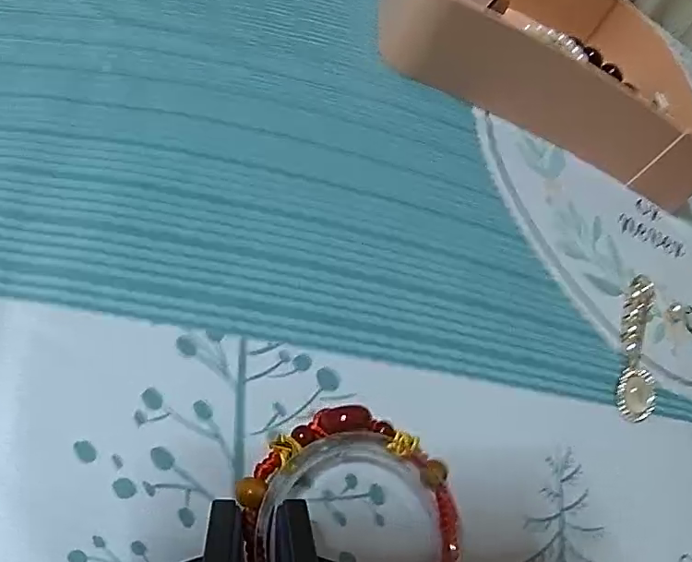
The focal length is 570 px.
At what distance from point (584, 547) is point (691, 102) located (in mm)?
246

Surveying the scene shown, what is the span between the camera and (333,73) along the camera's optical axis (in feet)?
0.715

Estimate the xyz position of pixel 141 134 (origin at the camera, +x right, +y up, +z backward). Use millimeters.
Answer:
(-63, 49, -170)

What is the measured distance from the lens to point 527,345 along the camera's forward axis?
0.605 ft

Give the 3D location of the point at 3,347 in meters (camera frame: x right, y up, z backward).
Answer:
(-0.085, -0.014, -0.122)

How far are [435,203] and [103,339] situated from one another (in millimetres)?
121

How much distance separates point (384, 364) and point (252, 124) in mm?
92

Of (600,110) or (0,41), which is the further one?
(600,110)

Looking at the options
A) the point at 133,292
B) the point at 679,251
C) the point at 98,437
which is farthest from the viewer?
the point at 679,251

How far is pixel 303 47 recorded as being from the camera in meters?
0.220

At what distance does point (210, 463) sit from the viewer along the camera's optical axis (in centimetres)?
12.8

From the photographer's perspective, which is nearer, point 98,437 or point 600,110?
point 98,437

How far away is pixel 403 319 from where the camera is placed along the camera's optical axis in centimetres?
17.0

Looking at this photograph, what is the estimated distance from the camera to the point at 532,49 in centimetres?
21.1

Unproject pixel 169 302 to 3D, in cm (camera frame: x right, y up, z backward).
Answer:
(-4.6, -0.5, -14.5)

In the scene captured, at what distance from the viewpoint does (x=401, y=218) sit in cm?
19.0

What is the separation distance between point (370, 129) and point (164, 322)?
11.0cm

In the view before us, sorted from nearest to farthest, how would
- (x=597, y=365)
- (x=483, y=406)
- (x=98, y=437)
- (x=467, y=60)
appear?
(x=98, y=437), (x=483, y=406), (x=597, y=365), (x=467, y=60)

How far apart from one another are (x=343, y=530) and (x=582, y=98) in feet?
0.665

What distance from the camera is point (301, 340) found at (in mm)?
154

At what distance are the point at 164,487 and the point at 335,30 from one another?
0.200 meters

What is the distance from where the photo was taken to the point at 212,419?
0.134 metres
